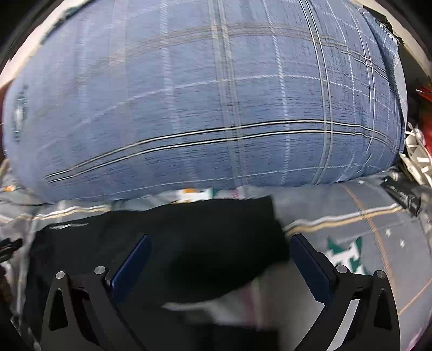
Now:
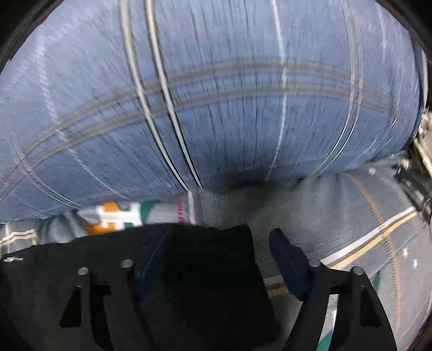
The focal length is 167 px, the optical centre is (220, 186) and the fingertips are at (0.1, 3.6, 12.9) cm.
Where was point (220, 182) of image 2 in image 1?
[257, 180]
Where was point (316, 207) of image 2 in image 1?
[313, 197]
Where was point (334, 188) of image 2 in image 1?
[326, 189]
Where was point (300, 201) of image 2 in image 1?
[302, 192]
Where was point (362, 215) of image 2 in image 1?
[346, 204]
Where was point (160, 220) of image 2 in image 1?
[222, 197]
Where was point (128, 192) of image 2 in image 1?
[206, 181]
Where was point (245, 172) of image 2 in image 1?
[271, 174]
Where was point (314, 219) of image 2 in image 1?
[310, 202]
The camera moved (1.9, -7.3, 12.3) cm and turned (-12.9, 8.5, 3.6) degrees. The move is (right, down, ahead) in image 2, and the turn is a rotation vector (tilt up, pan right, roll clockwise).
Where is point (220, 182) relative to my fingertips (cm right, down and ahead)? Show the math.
In image 1: (257, 180)
Lens distortion: small
Corrected for the turn = (257, 180) rotated by (12.9, -8.5, -3.6) degrees = (231, 140)
Parallax in y = 140 - 182 = -42 px
Pixels from centre = 140 - 186 = -46 px
Depth = (focal length * move down - pixels from centre * move ahead) / parallax = (167 * (-7.3) - (-46) * 12.3) / (-42) = (-1219.1 - (-565.8)) / (-42) = -653.3 / (-42) = 15.6 cm
Right of the camera = (x - centre x) * depth / focal length = (220 - 220) * 15.6 / 167 = 0.0 cm
Down from the camera = (y - centre y) * depth / focal length = (182 - 186) * 15.6 / 167 = -0.4 cm
Offset = (right, down, depth) - fingertips = (0.0, -0.4, 15.6) - (0.1, 3.6, 12.9) = (-0.1, -4.0, 2.7) cm
Between the fingers? no
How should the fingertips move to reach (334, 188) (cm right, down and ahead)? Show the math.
In image 1: (326, 189)
Lens distortion: noticeable, but triangulation still works here
Corrected for the turn = (326, 189) rotated by (12.9, -8.5, -3.6) degrees = (295, 146)
Parallax in y = 146 - 188 = -42 px
Pixels from centre = 146 - 186 = -40 px
Depth = (focal length * move down - pixels from centre * move ahead) / parallax = (167 * (-7.3) - (-40) * 12.3) / (-42) = (-1219.1 - (-492)) / (-42) = -727.1 / (-42) = 17.3 cm
Right of the camera ≈ 14.4 cm
Down from the camera ≈ 0.3 cm
Offset = (right, down, depth) - fingertips = (14.4, 0.3, 17.3) - (0.1, 3.6, 12.9) = (14.3, -3.3, 4.4) cm
Between the fingers? no
